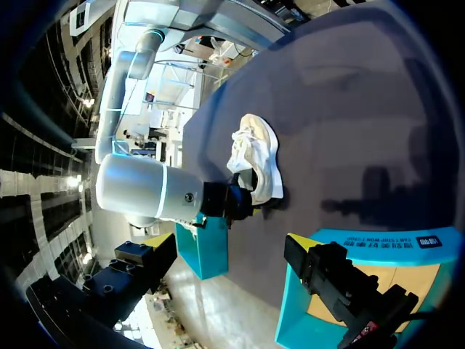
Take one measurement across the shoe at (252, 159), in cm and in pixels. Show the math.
True size ≈ 13.8 cm
Edges: (228, 162), (275, 157)
Size in the image = √((275 − 228)² + (162 − 157)²) = 47 px
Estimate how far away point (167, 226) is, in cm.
513.7
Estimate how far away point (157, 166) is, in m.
0.235
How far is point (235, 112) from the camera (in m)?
0.606
